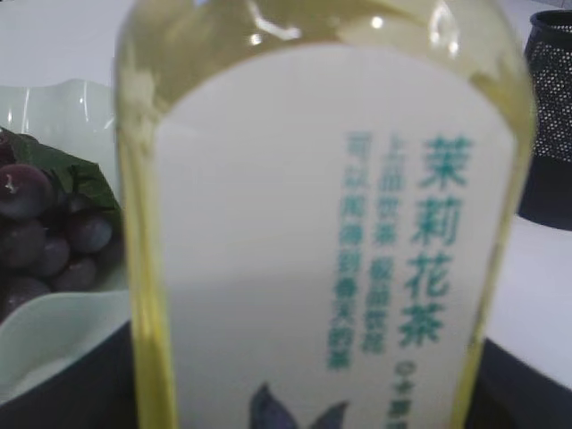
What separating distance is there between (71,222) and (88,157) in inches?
2.99

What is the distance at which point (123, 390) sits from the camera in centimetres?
7.5

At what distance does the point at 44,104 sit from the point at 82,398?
248mm

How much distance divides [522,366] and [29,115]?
283 mm

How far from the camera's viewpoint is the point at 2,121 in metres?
0.262

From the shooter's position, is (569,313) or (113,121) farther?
(113,121)

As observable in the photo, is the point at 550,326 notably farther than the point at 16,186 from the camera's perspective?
Yes

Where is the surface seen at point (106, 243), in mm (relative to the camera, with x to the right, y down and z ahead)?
(-83, 20, 204)

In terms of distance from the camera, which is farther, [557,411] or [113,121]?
[113,121]

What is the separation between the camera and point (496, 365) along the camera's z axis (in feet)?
0.262

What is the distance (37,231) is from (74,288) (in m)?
0.040

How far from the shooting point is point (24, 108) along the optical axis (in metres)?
0.267

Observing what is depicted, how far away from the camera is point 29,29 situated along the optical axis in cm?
56.2

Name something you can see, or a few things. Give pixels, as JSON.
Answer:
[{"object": "bottle", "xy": [312, 224]}]

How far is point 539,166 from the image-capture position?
0.255 m

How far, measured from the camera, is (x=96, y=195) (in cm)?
20.2

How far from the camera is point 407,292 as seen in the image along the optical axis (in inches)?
2.73

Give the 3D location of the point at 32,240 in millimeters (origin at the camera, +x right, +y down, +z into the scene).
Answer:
(-93, 15, 162)
